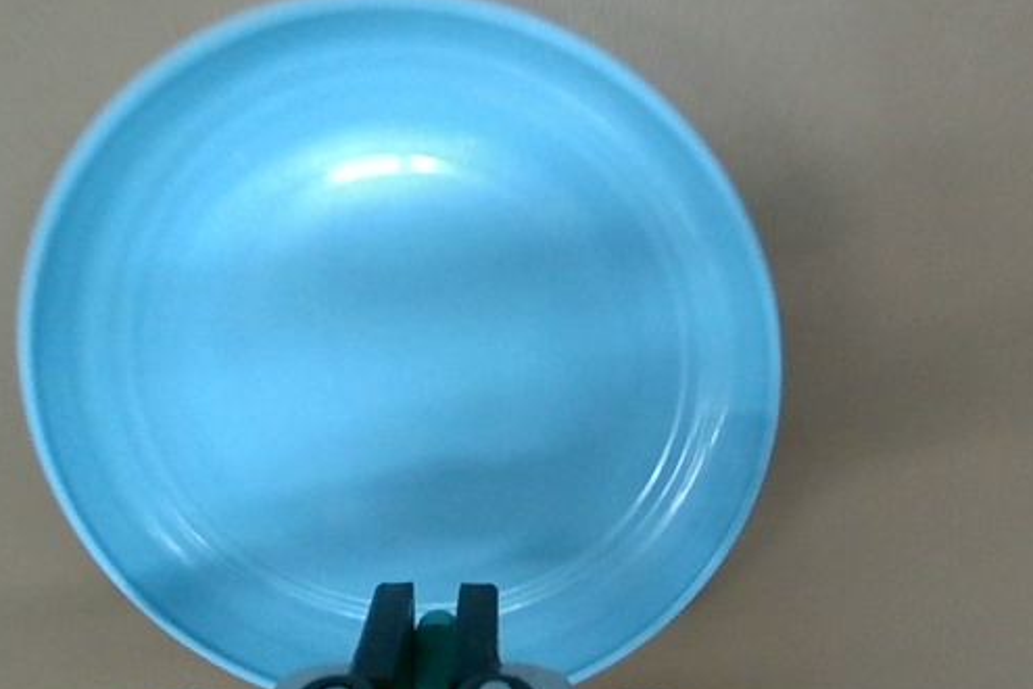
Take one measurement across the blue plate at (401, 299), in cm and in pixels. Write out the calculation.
True span ≈ 19.3 cm
Edge pixels: (19, 344), (776, 328)
Span in pixels = sqrt((776 - 19)^2 + (344 - 328)^2) = 757 px
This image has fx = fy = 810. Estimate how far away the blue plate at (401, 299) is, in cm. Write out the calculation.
Depth = focal length * true span / span in pixels = 810 * 19.3 / 757 = 20.7 cm
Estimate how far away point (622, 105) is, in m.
0.195
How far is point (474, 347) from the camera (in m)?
0.224
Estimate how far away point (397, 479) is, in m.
0.235
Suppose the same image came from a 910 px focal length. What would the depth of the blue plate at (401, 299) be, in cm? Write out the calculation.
Depth = focal length * true span / span in pixels = 910 * 19.3 / 757 = 23.2 cm
